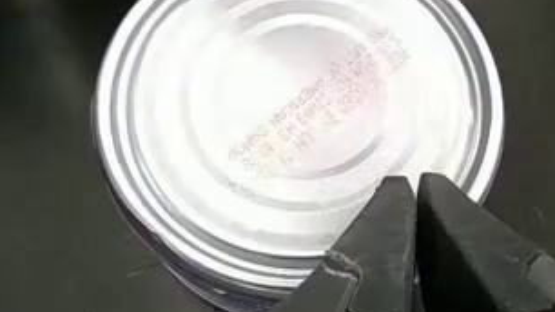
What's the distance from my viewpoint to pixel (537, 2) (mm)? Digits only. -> 170
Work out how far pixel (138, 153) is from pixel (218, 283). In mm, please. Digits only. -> 29
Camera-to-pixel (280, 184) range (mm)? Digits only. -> 116
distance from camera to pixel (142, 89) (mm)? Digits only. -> 121
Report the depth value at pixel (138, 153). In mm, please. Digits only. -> 117
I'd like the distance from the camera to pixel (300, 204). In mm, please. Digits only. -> 114
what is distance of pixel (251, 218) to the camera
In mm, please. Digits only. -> 114
